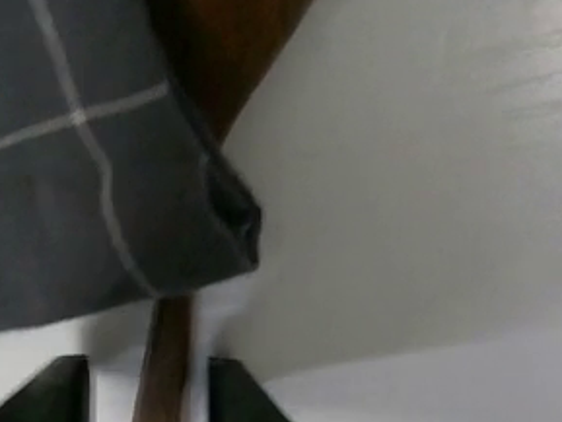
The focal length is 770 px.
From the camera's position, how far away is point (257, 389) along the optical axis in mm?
123

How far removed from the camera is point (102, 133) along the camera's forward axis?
0.333ft

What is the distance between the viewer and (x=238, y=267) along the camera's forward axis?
0.345ft

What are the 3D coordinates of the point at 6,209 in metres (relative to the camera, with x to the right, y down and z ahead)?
(-0.042, 0.000, 0.114)

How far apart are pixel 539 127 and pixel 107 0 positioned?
6.2 cm

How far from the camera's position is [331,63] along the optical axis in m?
0.110

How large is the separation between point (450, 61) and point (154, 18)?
4.1 cm

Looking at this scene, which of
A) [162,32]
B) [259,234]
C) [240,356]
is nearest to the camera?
[162,32]

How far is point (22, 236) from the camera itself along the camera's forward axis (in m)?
0.115

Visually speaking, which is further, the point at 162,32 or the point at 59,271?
the point at 59,271

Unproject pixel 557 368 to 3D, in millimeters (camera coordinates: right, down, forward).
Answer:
(48, 28, 139)

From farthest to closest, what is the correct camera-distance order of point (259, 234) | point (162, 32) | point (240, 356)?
point (240, 356) → point (259, 234) → point (162, 32)

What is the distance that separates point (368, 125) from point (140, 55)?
1.44 inches

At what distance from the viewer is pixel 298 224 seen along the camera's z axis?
0.412ft

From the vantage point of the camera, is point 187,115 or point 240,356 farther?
point 240,356

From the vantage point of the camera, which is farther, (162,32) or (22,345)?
(22,345)

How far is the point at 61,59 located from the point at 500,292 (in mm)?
79

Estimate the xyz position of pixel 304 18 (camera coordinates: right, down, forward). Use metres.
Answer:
(0.003, -0.026, 0.107)

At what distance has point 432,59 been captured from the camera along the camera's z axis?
0.358 ft

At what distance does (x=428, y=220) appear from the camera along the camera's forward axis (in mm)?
124

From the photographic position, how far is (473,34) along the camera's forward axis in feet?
0.351

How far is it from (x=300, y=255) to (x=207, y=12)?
0.161ft

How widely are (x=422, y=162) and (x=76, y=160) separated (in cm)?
5.1
